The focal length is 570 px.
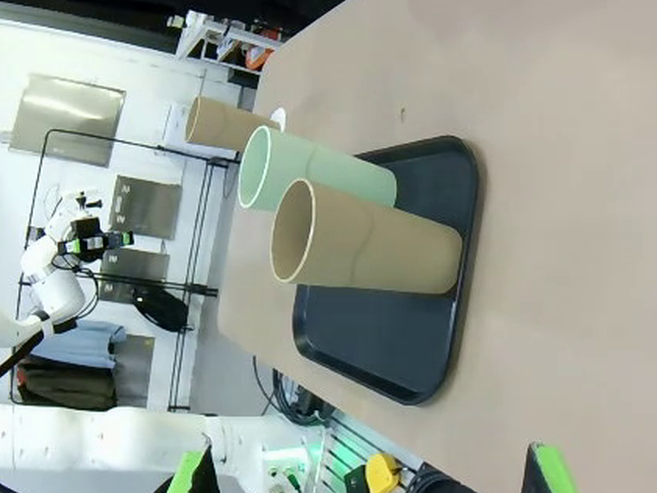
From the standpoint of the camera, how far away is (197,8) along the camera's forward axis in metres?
2.315

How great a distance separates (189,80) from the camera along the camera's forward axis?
416.8 centimetres

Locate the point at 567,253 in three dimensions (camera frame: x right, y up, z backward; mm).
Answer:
(179, -3, -400)

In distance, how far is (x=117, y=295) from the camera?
12.997 ft

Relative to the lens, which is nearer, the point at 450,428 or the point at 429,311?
the point at 450,428

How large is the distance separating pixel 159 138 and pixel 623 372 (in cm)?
414.2

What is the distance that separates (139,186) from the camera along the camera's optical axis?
160.70 inches

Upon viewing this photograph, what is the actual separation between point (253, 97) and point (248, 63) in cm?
84.9

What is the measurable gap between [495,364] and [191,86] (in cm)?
414.2

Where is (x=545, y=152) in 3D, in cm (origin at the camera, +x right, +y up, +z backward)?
(17.6, 8.0, -43.6)

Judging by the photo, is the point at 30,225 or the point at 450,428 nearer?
the point at 450,428

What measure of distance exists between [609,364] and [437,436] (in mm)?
196

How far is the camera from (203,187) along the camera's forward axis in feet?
14.020

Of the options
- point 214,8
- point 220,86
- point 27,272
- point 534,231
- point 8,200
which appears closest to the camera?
point 534,231

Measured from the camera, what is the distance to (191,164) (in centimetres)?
423.9

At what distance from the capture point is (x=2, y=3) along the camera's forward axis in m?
3.631

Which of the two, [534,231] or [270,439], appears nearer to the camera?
[534,231]

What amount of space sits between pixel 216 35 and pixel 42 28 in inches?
61.91

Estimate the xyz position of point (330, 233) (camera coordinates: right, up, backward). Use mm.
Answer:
(1, 10, -427)

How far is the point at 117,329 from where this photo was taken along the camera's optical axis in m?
3.929

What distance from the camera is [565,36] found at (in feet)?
1.419

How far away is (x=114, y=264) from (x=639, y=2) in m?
4.097

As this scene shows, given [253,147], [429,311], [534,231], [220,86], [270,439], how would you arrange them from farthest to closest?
1. [220,86]
2. [270,439]
3. [253,147]
4. [429,311]
5. [534,231]
